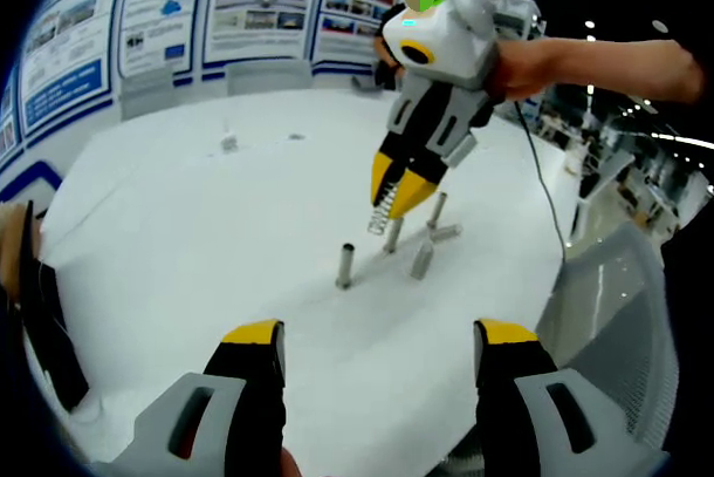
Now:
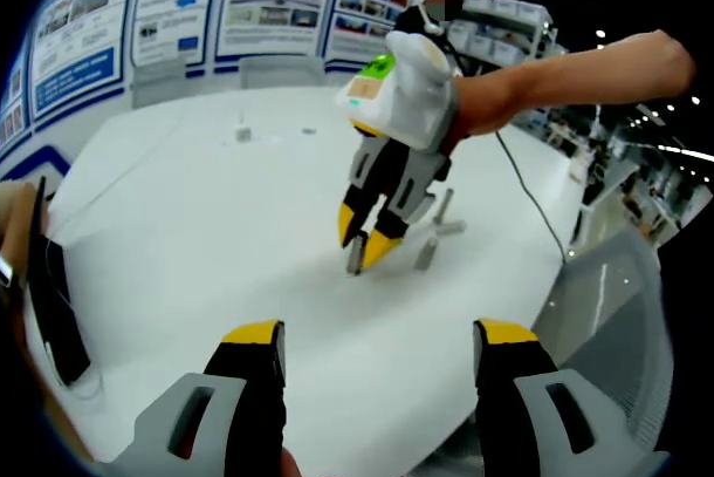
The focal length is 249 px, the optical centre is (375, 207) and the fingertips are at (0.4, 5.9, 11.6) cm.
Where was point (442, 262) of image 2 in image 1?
[439, 267]
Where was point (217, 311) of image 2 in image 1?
[213, 331]
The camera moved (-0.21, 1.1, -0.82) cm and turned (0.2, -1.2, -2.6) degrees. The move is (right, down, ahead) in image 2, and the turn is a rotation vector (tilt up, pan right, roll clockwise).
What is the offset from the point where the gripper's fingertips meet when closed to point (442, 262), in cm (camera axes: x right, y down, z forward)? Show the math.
In image 1: (439, 267)
Lens distortion: small
Without the rotation = (439, 267) rotated by (-0.2, 1.2, 2.6) degrees = (442, 271)
Shift in y = 271 − 262 = 9 px, too small to triangulate
Estimated depth ≈ 31.5 cm
Right of the camera ≈ 8.9 cm
Down from the camera ≈ 7.2 cm
Offset = (right, down, depth) − fingertips = (8.9, 7.2, 31.5) − (0.4, 5.9, 11.6) = (8.5, 1.3, 19.9) cm
If I closed now, would that point be between the fingertips? no
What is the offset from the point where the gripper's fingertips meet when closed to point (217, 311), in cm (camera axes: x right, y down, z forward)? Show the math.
In image 1: (213, 331)
Lens distortion: too large to triangulate
Estimated depth ≈ 19.2 cm
Right of the camera ≈ -15.5 cm
Down from the camera ≈ 10.1 cm
Offset = (right, down, depth) − fingertips = (-15.5, 10.1, 19.2) − (0.4, 5.9, 11.6) = (-15.9, 4.2, 7.6) cm
If I closed now, would that point be between the fingertips? no
